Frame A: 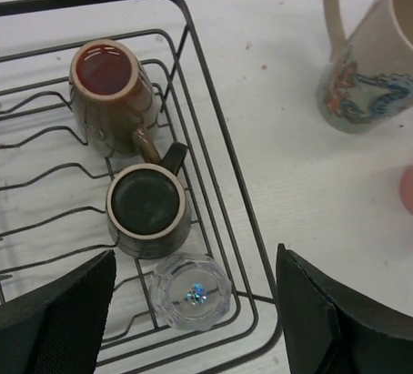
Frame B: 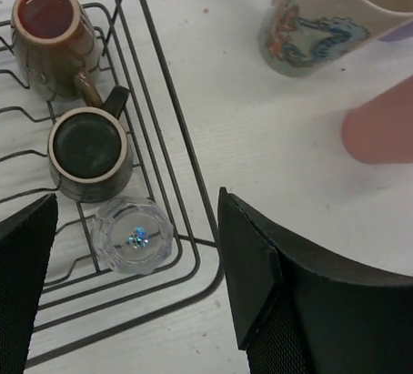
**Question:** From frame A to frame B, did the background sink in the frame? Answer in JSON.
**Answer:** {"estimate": "no"}

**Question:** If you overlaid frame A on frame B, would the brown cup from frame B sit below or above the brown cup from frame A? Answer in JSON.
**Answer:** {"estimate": "above"}

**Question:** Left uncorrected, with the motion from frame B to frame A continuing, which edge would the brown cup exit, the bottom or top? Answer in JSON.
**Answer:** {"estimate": "bottom"}

